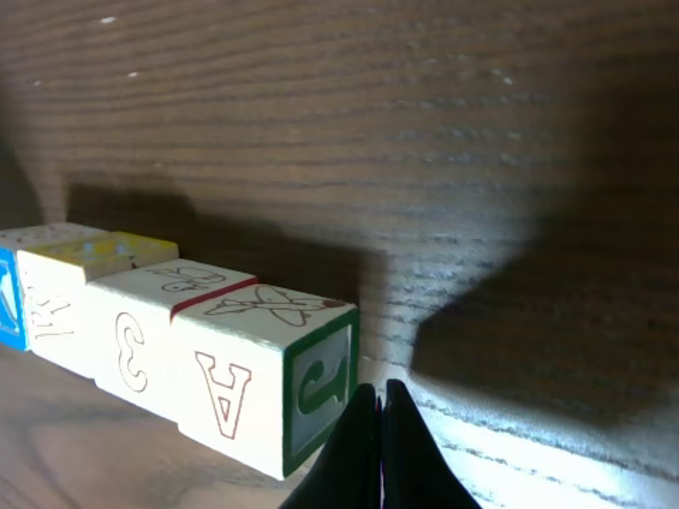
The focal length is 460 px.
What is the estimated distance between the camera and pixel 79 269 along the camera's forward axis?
117mm

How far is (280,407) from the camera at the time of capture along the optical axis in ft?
0.29

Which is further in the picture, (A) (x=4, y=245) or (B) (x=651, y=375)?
(A) (x=4, y=245)

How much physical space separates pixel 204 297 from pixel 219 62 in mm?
59

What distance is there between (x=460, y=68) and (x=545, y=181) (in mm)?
27

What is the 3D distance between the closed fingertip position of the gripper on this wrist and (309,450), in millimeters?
14

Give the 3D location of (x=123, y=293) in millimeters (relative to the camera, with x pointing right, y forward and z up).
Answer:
(-49, 109, -9)

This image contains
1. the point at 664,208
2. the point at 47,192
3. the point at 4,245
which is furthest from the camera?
the point at 47,192

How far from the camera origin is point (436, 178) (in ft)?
0.31

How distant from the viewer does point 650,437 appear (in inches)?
3.21

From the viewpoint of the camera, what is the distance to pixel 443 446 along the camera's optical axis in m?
0.11

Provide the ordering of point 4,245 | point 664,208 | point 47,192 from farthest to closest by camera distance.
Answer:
point 47,192, point 4,245, point 664,208

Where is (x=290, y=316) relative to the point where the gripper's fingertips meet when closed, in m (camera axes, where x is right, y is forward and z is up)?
(-0.017, 0.006, 0.021)

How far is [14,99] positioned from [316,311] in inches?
5.73

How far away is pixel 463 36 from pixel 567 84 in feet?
0.07

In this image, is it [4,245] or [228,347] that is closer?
[228,347]

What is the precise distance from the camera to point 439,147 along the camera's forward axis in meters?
0.09

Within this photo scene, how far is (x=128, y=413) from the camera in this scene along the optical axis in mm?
174

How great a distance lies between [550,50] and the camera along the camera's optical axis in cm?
7.8

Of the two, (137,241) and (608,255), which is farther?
(137,241)

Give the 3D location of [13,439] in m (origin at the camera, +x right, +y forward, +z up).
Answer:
(-0.156, 0.231, -0.089)

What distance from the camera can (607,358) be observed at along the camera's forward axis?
0.08m

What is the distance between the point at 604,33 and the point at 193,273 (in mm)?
106

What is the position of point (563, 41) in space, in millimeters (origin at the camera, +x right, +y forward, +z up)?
(39, 76, 37)

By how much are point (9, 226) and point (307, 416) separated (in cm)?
16.5

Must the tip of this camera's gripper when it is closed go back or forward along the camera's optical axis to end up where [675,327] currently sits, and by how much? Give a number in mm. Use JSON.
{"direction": "back", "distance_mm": 19}

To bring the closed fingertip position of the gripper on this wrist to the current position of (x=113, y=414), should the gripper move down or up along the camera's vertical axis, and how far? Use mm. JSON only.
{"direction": "down", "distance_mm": 26}
